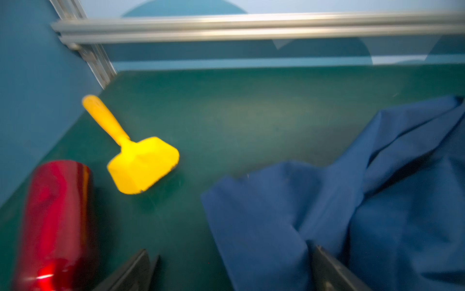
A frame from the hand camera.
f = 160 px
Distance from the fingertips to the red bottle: thirteen centimetres.
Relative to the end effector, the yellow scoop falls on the left.
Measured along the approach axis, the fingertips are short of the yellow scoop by eleven centimetres.
